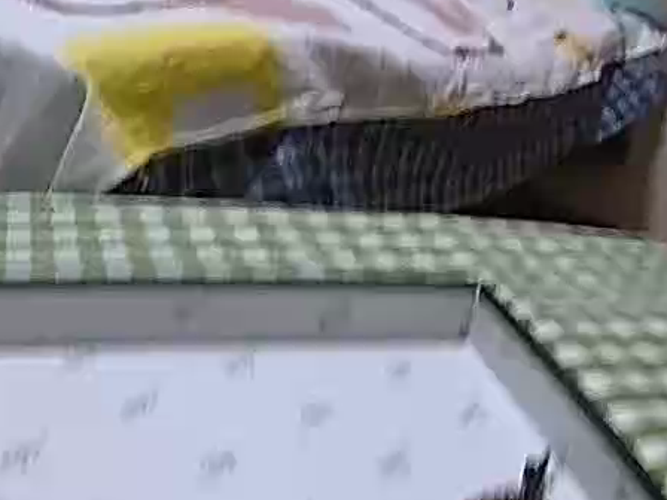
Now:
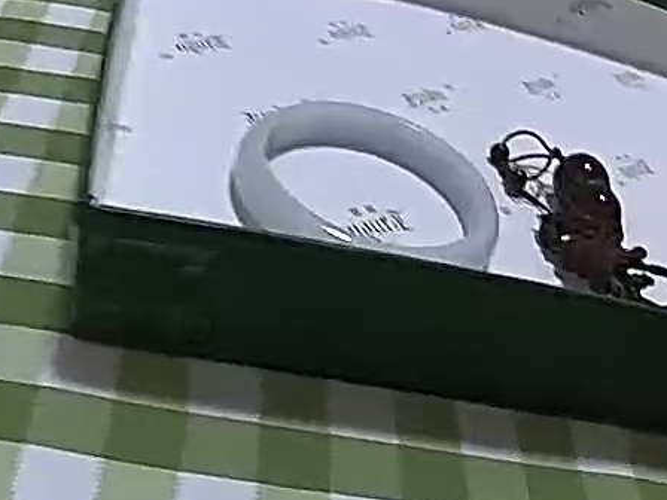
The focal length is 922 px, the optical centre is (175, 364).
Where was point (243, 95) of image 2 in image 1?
out of view
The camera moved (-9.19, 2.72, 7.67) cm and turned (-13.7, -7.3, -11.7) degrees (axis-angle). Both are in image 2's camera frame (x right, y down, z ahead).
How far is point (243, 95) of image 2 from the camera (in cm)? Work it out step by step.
In image 1: out of view, so can't triangulate
Estimated depth ≈ 25.7 cm
